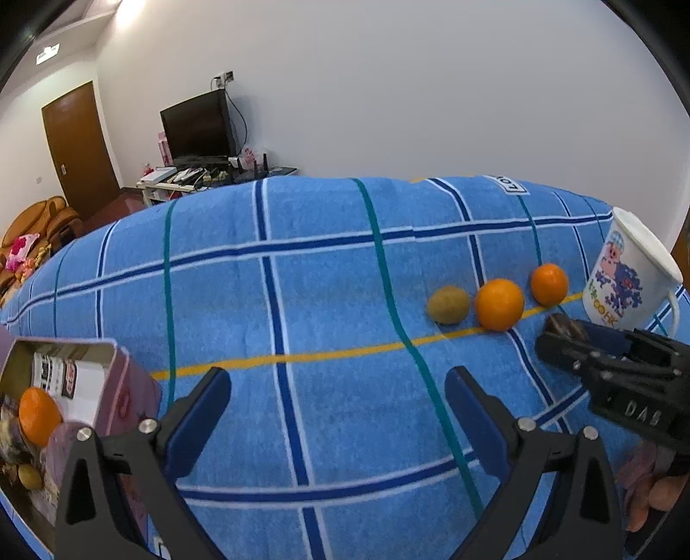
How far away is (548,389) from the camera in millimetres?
125

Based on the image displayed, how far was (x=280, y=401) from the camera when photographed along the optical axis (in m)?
0.134

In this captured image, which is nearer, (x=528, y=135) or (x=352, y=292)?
(x=352, y=292)

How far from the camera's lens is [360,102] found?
3.078 feet

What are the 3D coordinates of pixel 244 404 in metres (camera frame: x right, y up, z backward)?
(-0.052, -0.062, -0.133)

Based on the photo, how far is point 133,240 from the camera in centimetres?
17.0

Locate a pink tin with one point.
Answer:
(65, 401)

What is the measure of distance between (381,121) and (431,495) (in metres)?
1.224

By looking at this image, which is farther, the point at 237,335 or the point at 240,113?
the point at 240,113

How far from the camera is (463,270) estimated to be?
0.184 m

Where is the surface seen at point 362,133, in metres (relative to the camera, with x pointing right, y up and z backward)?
(0.114, 0.740, -1.043)

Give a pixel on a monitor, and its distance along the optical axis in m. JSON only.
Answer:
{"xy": [199, 129], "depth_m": 1.278}

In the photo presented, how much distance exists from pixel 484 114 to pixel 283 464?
1.152 m

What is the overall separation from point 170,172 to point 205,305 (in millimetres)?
2051

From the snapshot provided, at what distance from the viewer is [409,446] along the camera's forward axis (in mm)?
115

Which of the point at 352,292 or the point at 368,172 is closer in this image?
the point at 352,292

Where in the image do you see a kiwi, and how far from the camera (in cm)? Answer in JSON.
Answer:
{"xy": [449, 304], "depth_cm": 16.1}

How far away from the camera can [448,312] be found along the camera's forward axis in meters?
0.161

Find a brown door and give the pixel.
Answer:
(80, 147)

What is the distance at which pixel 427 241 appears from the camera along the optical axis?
7.18 inches

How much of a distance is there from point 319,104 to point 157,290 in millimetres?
1249
